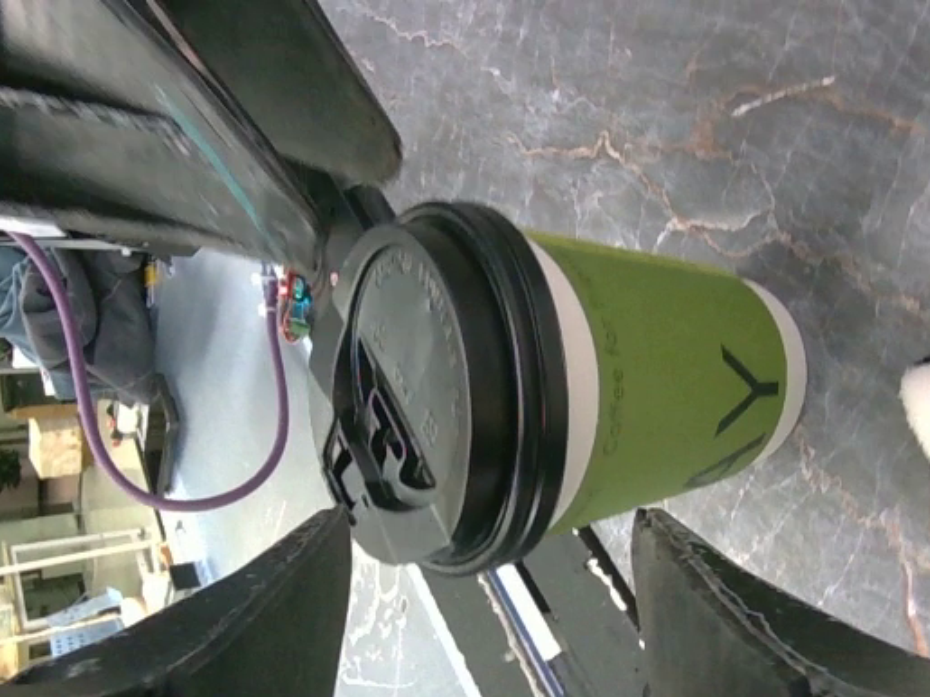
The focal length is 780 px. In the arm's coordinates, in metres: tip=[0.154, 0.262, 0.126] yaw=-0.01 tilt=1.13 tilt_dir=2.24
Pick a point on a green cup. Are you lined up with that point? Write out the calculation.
Green cup: pixel (562, 378)
Going straight down, the gripper lands at: (534, 516)
Offset right in the image ≈ 0.002 m
Offset up in the image ≈ 0.027 m
Image right, in the arm's axes = (cos(yaw), sin(yaw)) = (cos(-0.01), sin(-0.01)) = (1.000, -0.010)
Image up, in the arm's axes = (-sin(yaw), cos(yaw)) = (0.010, 1.000)
Move = offset right × image right + offset up × image up = 0.002 × (1.000, -0.010) + 0.027 × (0.010, 1.000) = (0.002, 0.027) m
New position = tip + move = (0.154, 0.262) + (0.002, 0.027) = (0.156, 0.289) m
Distance to move = √(0.002² + 0.027²) = 0.027 m
Lined up (within 0.02 m)? 0.027 ≥ 0.02, so no
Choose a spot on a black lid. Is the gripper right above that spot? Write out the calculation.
Black lid: pixel (446, 437)
Going straight down, the gripper lands at: (534, 516)
Offset right in the image ≈ -0.015 m
Offset up in the image ≈ 0.015 m
Image right, in the arm's axes = (cos(yaw), sin(yaw)) = (cos(-0.01), sin(-0.01)) = (1.000, -0.010)
Image up, in the arm's axes = (-sin(yaw), cos(yaw)) = (0.010, 1.000)
Move = offset right × image right + offset up × image up = -0.015 × (1.000, -0.010) + 0.015 × (0.010, 1.000) = (-0.015, 0.015) m
New position = tip + move = (0.154, 0.262) + (-0.015, 0.015) = (0.139, 0.277) m
Distance to move = √((-0.015)² + 0.015²) = 0.021 m
Lined up (within 0.02 m)? 0.021 ≥ 0.02, so no
